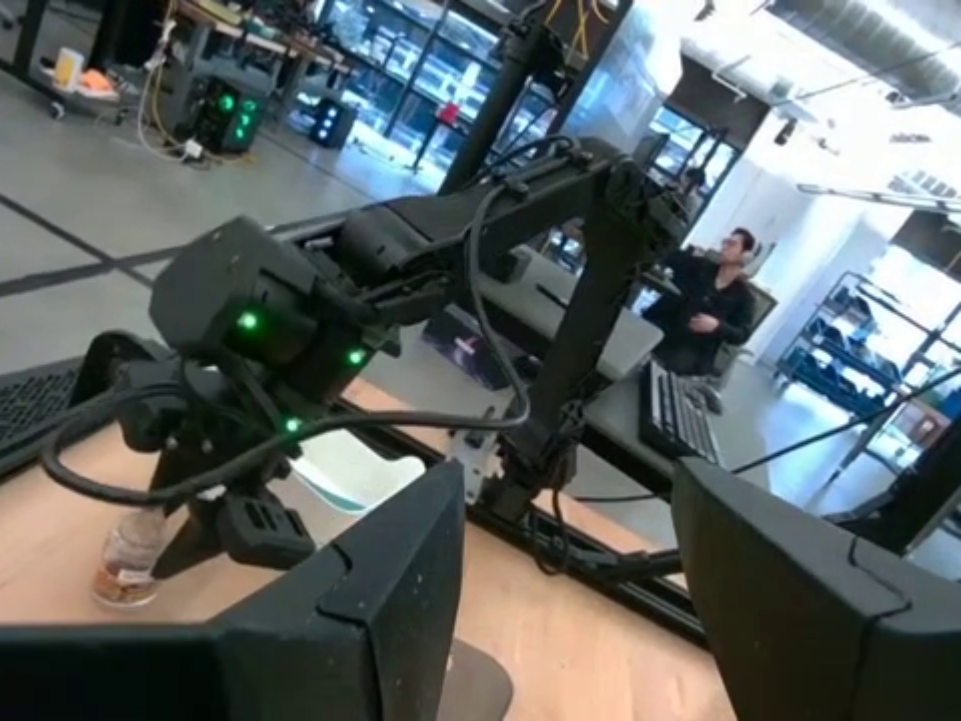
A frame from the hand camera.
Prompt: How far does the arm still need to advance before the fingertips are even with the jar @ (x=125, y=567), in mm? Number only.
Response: 242

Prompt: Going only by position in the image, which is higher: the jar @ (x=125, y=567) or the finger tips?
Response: the finger tips

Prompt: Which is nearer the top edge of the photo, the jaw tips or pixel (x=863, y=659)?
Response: the jaw tips

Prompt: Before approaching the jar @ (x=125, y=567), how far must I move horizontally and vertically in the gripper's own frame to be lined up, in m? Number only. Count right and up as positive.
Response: [-0.251, -0.203]

